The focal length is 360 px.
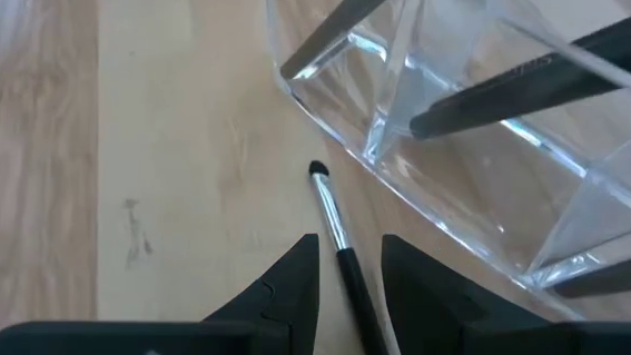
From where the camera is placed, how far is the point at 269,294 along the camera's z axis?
0.068 meters

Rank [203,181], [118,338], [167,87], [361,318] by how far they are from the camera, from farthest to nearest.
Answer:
[167,87]
[203,181]
[361,318]
[118,338]

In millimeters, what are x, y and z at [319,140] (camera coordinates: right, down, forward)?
(2, -15, 144)

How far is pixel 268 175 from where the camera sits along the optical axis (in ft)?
0.448

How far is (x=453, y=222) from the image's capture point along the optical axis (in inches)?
5.09

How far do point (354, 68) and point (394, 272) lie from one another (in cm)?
10.2

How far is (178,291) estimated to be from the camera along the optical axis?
11.6 centimetres

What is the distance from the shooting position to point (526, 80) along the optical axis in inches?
4.19

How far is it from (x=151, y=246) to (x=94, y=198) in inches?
1.19

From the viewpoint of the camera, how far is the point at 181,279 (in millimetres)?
118

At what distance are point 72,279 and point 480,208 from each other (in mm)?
142

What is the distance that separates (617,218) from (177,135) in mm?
169

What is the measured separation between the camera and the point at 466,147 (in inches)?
5.66

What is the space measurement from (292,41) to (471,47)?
85mm

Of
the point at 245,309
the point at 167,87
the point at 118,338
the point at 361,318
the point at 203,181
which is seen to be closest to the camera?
the point at 118,338

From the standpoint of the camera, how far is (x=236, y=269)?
0.120 meters

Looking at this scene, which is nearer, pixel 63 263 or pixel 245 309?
pixel 245 309

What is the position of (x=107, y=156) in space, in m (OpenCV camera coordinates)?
(-0.080, -0.008, 0.139)

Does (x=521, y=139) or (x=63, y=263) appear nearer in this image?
(x=63, y=263)

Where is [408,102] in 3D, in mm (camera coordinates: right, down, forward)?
(40, -32, 154)

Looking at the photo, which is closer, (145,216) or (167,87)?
(145,216)

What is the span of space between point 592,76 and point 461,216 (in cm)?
5.8

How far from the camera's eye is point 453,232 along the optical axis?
0.127m
